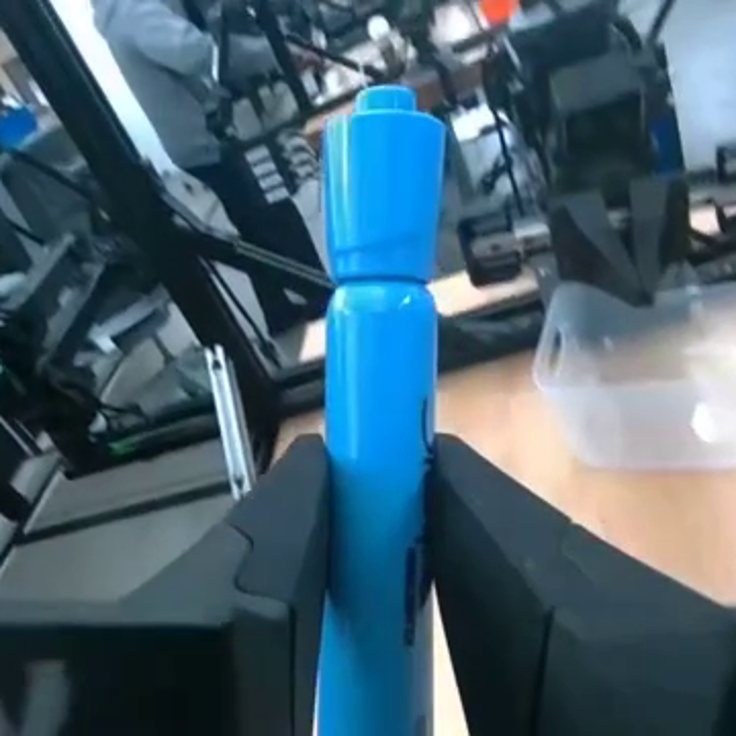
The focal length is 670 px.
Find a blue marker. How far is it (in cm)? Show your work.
Pixel: (371, 348)
Edges: (326, 410), (433, 411)
Apparent span = √((433 - 326)² + (411 - 410)²) = 107 px
Physical span ≈ 1.5 cm
Depth = focal length × physical span / apparent span = 670 × 1.5 / 107 = 9.4 cm
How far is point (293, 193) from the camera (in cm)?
209.2
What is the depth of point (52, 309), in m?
1.049
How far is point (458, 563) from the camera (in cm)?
8.7
